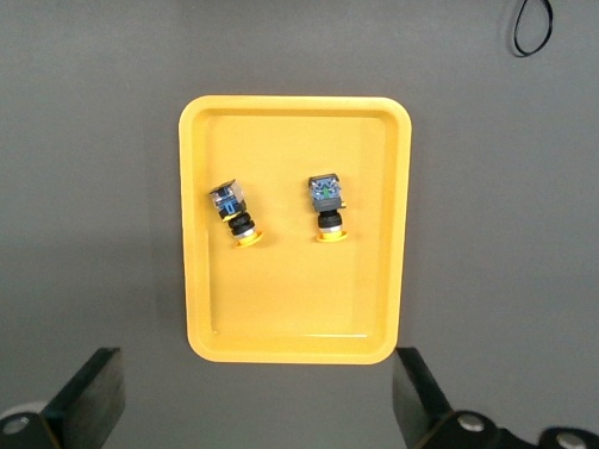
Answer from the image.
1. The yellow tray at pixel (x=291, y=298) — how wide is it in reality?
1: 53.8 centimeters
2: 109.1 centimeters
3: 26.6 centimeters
3
